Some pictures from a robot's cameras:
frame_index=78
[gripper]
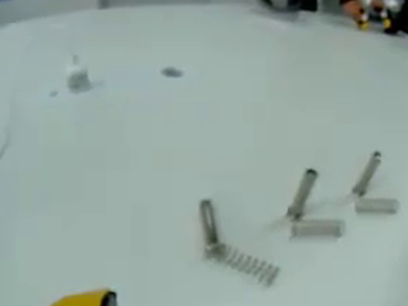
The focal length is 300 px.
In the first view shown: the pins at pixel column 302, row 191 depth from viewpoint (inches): 10
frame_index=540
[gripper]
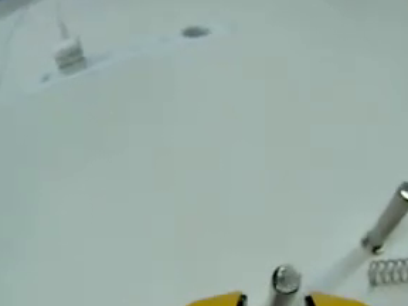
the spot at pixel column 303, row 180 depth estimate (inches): 8
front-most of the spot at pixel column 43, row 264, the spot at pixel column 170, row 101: spot at pixel column 43, row 264
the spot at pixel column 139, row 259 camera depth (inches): 7
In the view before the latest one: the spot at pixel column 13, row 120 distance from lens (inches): 15
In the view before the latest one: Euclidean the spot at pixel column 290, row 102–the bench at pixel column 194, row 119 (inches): 7
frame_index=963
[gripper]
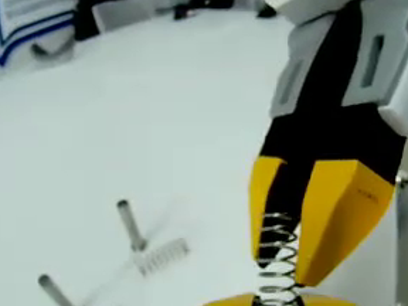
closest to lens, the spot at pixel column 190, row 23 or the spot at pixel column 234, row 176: spot at pixel column 234, row 176
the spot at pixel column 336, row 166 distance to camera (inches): 4
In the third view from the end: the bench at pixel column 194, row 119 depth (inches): 16
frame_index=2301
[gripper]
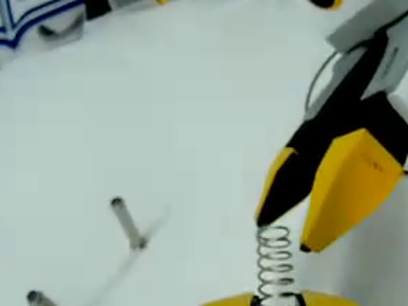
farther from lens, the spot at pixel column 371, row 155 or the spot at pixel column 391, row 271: spot at pixel column 391, row 271
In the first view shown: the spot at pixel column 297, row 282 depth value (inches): 9
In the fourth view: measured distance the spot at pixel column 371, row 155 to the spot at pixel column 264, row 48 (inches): 21
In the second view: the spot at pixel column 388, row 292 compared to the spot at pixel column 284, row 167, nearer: spot at pixel column 388, row 292
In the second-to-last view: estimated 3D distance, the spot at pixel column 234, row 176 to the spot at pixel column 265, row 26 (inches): 39
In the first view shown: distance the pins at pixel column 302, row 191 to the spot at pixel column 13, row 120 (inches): 16
